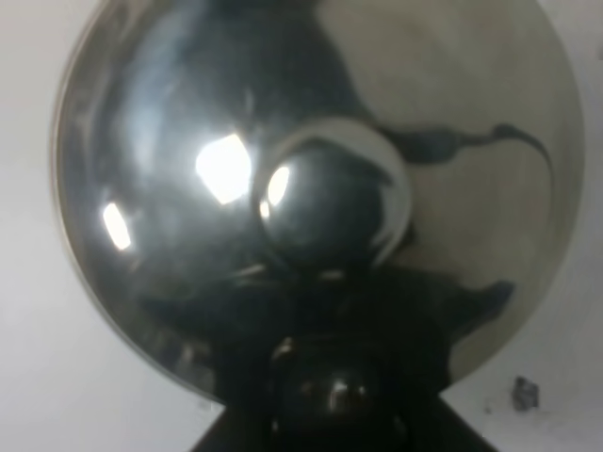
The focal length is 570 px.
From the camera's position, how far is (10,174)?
0.19 meters

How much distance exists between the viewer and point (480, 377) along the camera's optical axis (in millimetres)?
201

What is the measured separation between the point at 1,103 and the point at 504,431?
0.20 m

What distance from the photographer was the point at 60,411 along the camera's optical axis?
195 mm

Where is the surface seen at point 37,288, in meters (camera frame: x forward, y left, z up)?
(0.191, 0.088, -0.020)

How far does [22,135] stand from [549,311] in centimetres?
18.6

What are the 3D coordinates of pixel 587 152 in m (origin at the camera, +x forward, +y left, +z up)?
(0.196, -0.096, 0.025)

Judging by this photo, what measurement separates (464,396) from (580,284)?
55 millimetres

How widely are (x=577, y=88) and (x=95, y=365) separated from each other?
18.6 cm

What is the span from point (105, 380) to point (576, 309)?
0.532 ft

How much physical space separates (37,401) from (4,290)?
0.128ft

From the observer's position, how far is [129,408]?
195 mm

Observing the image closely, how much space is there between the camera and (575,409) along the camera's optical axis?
0.20 m

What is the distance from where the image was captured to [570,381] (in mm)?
202

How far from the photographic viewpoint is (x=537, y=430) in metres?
0.20

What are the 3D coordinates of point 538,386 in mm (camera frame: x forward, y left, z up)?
(202, -82, -56)

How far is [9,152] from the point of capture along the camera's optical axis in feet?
0.61

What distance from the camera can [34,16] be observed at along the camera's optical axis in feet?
0.60
